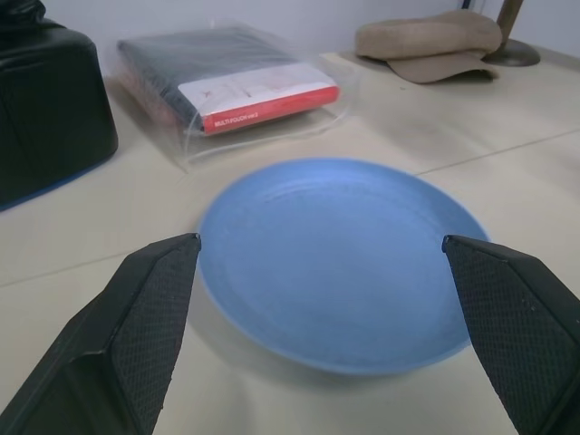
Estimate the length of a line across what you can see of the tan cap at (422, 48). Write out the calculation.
True size ≈ 22.0 cm
Edges: (358, 54), (501, 41)
Size in the image = sqrt((501 - 358)^2 + (54 - 41)^2) = 144 px
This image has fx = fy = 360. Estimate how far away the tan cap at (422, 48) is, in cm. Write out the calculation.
Depth = focal length * true size / size in the image = 360 * 22.0 / 144 = 55.0 cm
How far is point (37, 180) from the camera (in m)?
0.301
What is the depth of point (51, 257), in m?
0.249
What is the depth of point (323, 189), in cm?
30.6
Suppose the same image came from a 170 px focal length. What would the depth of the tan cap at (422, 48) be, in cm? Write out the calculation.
Depth = focal length * true size / size in the image = 170 * 22.0 / 144 = 26.0 cm
